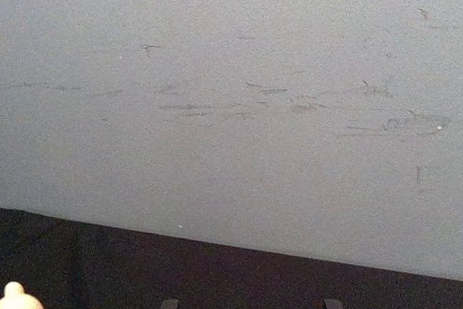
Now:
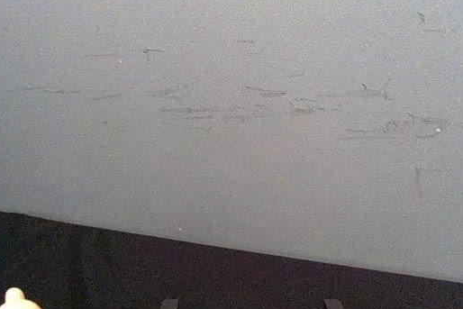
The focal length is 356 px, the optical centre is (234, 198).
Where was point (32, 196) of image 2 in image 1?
[31, 193]
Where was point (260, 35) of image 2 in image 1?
[261, 31]
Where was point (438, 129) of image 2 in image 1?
[439, 126]
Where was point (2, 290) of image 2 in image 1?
[0, 286]
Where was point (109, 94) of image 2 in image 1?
[108, 90]
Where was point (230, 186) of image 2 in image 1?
[229, 183]
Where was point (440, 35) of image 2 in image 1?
[442, 32]
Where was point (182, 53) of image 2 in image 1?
[182, 49]
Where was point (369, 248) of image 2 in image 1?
[369, 246]
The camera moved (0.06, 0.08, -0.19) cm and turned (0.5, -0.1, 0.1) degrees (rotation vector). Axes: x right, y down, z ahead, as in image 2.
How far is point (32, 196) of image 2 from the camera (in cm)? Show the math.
In image 1: (31, 193)
Lens distortion: small
With the camera's turn undone = (31, 193) rotated by (-0.5, 0.1, -0.1) degrees = (32, 196)
Parallax in x = 32 - 32 = 0 px, too small to triangulate
Depth by eye ≈ 49.6 cm
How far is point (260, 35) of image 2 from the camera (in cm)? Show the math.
In image 1: (261, 31)
Lens distortion: small
With the camera's turn undone = (261, 31) rotated by (-0.5, 0.1, -0.1) degrees = (261, 35)
Parallax in x = 261 - 260 = 1 px, too small to triangulate
Depth by eye ≈ 32.3 cm
